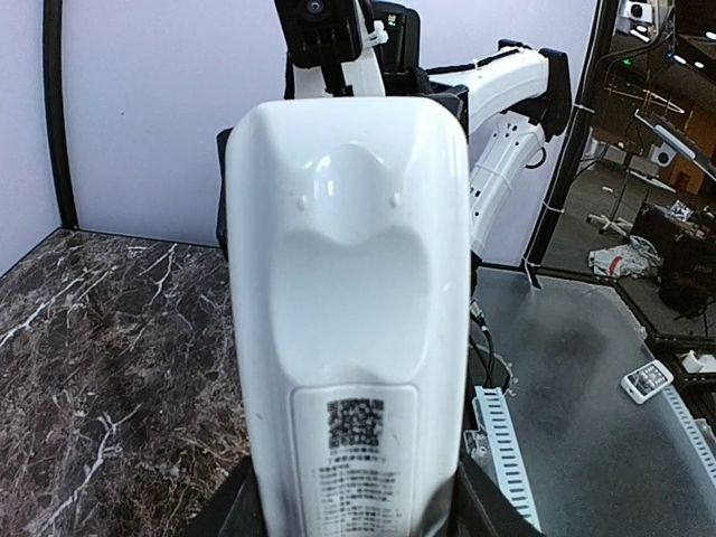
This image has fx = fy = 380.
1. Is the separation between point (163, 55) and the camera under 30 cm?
no
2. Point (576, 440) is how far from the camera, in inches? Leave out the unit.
15.6
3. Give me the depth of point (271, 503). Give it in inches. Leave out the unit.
2.9
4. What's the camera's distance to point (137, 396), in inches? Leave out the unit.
15.0
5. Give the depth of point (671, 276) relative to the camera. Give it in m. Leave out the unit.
2.218
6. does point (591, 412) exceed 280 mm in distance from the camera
yes
